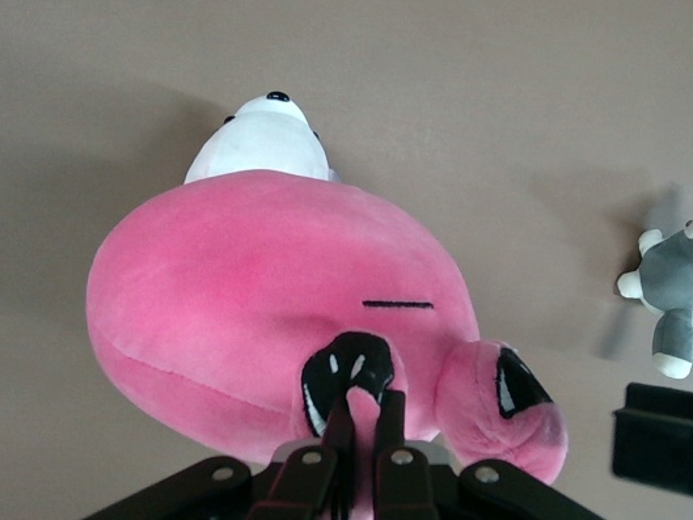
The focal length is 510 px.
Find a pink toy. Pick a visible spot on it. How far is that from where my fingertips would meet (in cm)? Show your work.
Where the fingertips would meet: pixel (369, 439), depth: about 16.4 cm
Pink toy: pixel (258, 295), depth: about 19.1 cm
Ahead = object depth - fingertip depth = 19.1 - 16.4 = 2.7 cm
Right of the fingertips: about -4.3 cm
Down from the fingertips: about -4.4 cm
Straight-line distance = sqrt(ahead^2 + right^2 + down^2) = sqrt(2.7^2 + (-4.3)^2 + (-4.4)^2) = 6.7 cm
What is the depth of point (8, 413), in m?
0.447
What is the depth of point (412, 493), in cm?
10.0
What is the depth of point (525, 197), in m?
0.645
